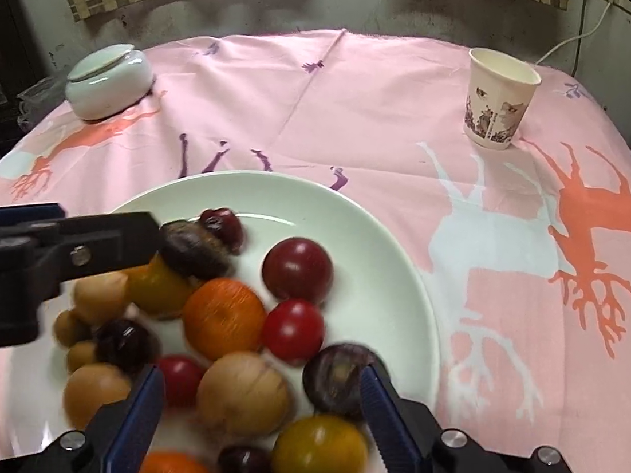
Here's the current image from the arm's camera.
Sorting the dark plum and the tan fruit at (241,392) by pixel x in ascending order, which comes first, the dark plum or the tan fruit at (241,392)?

the tan fruit

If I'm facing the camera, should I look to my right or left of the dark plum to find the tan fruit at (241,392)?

right

